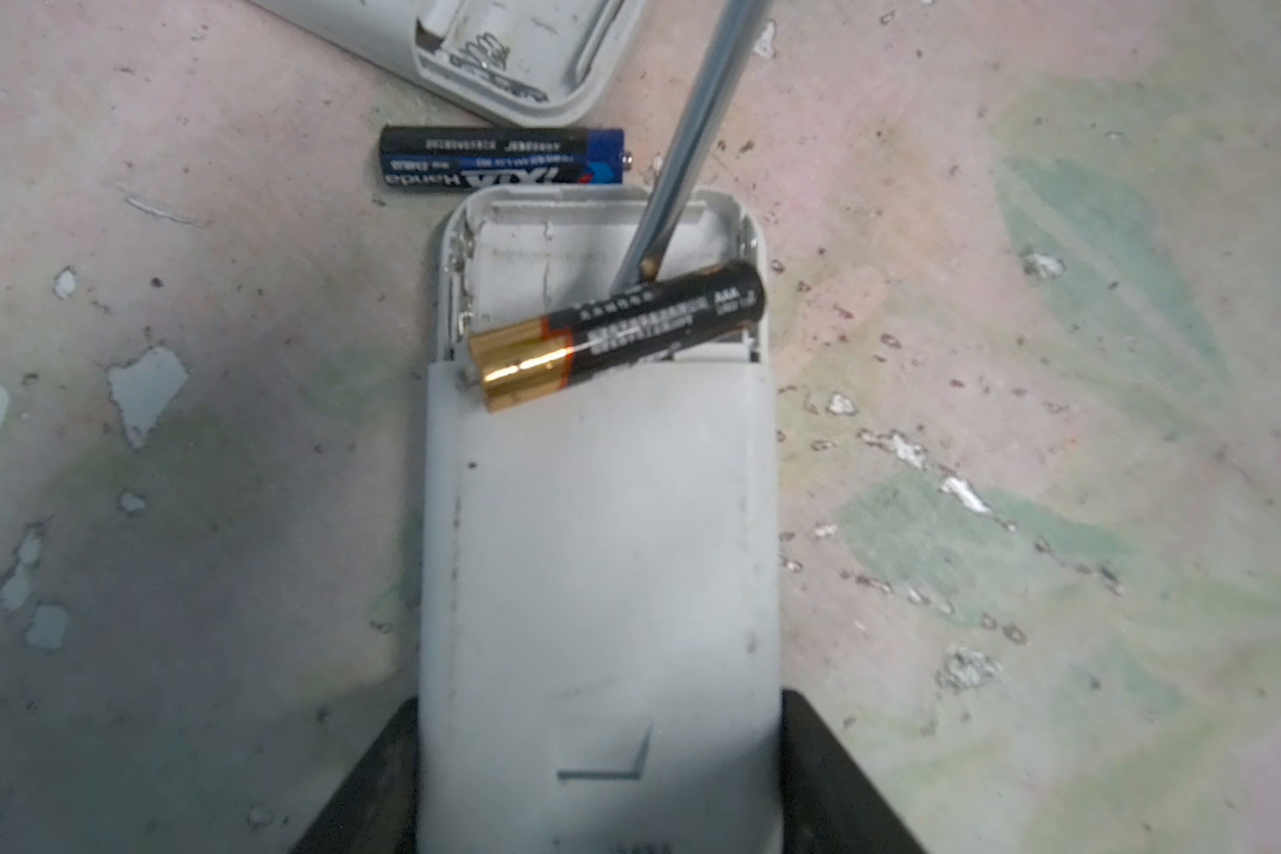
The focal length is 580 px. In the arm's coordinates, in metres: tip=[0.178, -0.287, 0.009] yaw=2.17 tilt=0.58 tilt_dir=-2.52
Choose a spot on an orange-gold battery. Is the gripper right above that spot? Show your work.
Orange-gold battery: pixel (685, 298)
Spot straight below the gripper: (592, 722)
Error right in the image ≈ 0.014 m
Error up in the image ≈ 0.062 m
Image right, in the arm's axes = (cos(yaw), sin(yaw)) = (cos(2.17), sin(2.17)) = (-0.564, 0.826)
Image up, in the arm's axes = (-sin(yaw), cos(yaw)) = (-0.826, -0.564)
Move = error right * image right + error up * image up = 0.014 * (-0.564, 0.826) + 0.062 * (-0.826, -0.564) = (-0.059, -0.023) m
Goal = tip + move = (0.178, -0.287) + (-0.059, -0.023) = (0.119, -0.310) m
Distance to move = sqrt((-0.059)^2 + (-0.023)^2) = 0.063 m
Lined up (within 0.02 m)? 0.063 >= 0.02, so no
